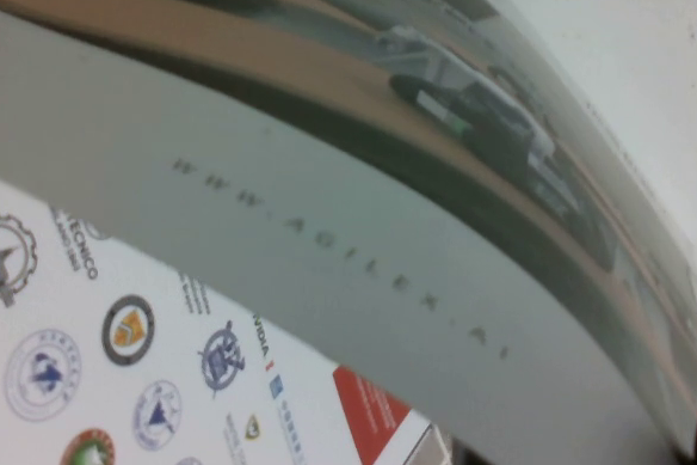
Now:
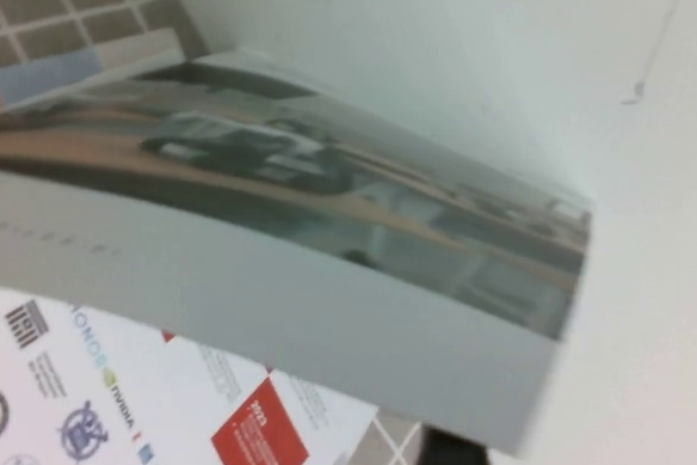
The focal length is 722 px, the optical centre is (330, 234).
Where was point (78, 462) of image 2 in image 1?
[214, 392]
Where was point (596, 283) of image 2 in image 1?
out of view
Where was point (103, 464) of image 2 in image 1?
[237, 396]
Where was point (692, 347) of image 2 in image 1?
out of view
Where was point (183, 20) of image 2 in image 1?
out of view
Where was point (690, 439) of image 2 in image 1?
out of view
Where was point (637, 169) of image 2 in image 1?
out of view
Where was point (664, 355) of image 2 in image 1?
out of view
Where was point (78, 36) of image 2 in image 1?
out of view
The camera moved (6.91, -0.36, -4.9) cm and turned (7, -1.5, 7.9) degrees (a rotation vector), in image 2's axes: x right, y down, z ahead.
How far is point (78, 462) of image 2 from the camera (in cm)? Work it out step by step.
In image 1: (214, 392)
Lens distortion: small
With the camera's turn undone = (214, 392) rotated by (-7, 1.5, -7.9) degrees = (259, 500)
Shift in x = 259 - 78 = 181 px
Pixels from centre = 259 - 330 = -71 px
Depth = (focal length * move right - pixels from centre * move ahead) / shift = (722 * 6.91 - (-71) * (-4.9)) / 181 = (4989.02 - 347.9) / 181 = 4641.12 / 181 = 25.6 cm
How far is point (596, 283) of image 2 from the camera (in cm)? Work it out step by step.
In image 1: out of view, so can't triangulate
Estimated depth: about 36.5 cm
